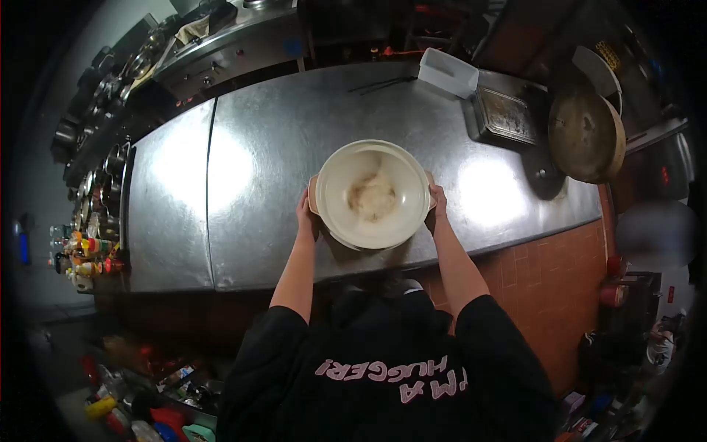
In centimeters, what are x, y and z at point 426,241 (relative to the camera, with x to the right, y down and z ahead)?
(20.5, 2.3, 65.0)

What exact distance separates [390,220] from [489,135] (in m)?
0.54

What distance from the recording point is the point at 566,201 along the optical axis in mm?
669

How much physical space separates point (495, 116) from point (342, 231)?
69.1 centimetres

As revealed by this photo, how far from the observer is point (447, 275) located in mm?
445

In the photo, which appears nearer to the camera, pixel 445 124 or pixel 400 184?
pixel 400 184

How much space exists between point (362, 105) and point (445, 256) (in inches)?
22.15

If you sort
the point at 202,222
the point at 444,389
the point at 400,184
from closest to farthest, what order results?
the point at 444,389, the point at 400,184, the point at 202,222

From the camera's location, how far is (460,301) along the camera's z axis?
1.256ft

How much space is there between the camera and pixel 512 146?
67.2 cm

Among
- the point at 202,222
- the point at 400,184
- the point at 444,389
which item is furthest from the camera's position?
the point at 202,222

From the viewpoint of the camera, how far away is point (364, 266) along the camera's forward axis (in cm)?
63.1

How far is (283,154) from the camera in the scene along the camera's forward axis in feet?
2.17

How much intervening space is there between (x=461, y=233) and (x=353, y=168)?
0.39 m

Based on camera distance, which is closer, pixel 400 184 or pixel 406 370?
pixel 406 370

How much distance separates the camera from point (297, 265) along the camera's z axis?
49.0 cm

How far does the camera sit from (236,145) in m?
0.66

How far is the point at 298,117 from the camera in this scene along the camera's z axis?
26.46 inches

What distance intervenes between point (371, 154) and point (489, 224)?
1.425 feet

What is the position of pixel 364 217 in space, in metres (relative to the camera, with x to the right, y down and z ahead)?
(0.018, -0.042, 0.589)

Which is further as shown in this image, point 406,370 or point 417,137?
point 417,137

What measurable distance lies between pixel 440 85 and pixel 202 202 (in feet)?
3.24

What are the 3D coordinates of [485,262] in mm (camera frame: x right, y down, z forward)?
(1013, 231, 1586)
